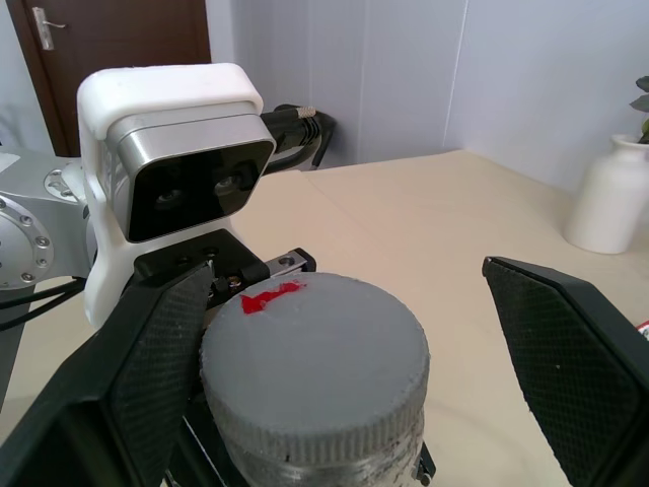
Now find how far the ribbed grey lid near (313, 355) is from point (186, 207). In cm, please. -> 6.3 centimeters
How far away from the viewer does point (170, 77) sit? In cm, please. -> 10.2 centimeters
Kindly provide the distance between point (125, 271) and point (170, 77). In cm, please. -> 7.3 centimeters
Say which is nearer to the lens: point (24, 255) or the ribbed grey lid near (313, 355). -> the ribbed grey lid near (313, 355)
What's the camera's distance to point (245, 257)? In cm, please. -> 13.9 centimeters
